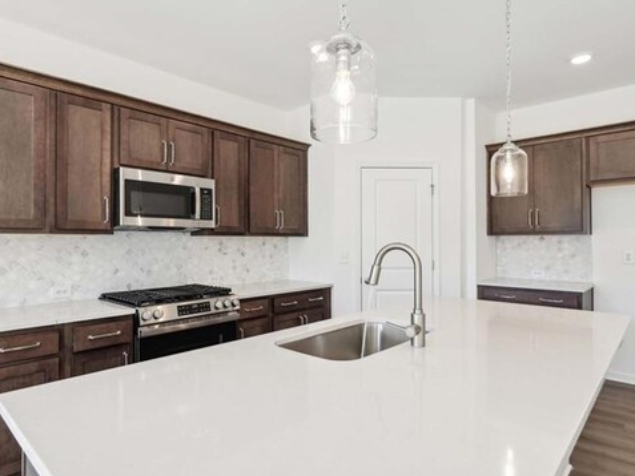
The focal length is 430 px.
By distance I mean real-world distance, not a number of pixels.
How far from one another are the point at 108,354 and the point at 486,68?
3395 mm

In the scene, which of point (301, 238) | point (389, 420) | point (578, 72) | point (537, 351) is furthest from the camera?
point (301, 238)

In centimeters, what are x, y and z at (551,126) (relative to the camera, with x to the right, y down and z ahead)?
(230, -109, 432)

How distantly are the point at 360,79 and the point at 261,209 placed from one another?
2.23 m

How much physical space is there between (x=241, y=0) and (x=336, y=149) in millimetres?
1888

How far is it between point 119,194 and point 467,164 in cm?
310

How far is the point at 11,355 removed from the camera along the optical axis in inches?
82.5

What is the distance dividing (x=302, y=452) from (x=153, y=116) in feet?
9.02

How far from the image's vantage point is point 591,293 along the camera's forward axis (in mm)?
4029

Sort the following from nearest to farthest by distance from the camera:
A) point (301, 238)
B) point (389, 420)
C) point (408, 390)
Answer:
point (389, 420)
point (408, 390)
point (301, 238)

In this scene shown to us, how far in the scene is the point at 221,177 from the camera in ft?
11.4

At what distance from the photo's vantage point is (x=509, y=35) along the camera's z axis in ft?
9.46

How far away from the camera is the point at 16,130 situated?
2368mm

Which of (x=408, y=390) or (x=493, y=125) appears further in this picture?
(x=493, y=125)

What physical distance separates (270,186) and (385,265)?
1301mm

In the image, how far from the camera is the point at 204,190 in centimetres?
326

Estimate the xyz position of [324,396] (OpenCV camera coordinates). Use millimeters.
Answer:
(17, 436, 1175)

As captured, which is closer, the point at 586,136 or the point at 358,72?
the point at 358,72

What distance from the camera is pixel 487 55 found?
3202 mm

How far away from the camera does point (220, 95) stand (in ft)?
12.8

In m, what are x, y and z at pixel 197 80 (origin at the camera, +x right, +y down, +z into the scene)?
(-1.02, -1.34, 3.63)

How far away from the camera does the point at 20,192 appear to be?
238 cm

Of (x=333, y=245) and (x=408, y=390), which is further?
(x=333, y=245)
